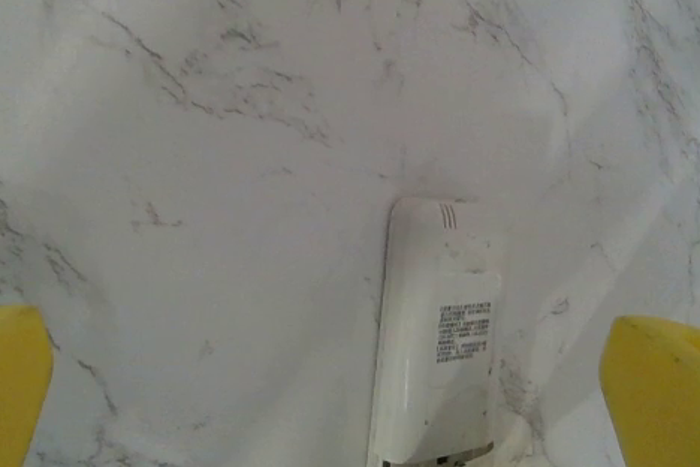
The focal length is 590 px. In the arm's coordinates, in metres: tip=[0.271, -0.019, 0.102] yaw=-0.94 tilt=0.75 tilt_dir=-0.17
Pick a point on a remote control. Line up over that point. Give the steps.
Remote control: at (438, 359)
Where the gripper would land: (154, 252)
Gap right in the image ≈ 0.097 m
Gap up in the image ≈ -0.045 m
Image right, in the arm's axes = (cos(yaw), sin(yaw)) = (cos(-0.94), sin(-0.94)) = (0.590, -0.808)
Image up, in the arm's axes = (-sin(yaw), cos(yaw)) = (0.808, 0.590)
Move = gap right * image right + gap up * image up = 0.097 * (0.590, -0.808) + (-0.045) * (0.808, 0.590) = (0.021, -0.105) m
Target = tip + move = (0.271, -0.019) + (0.021, -0.105) = (0.292, -0.124) m
Distance to move = sqrt(0.021^2 + (-0.105)^2) = 0.107 m
Already lined up (within 0.02 m)? 0.107 >= 0.02, so no
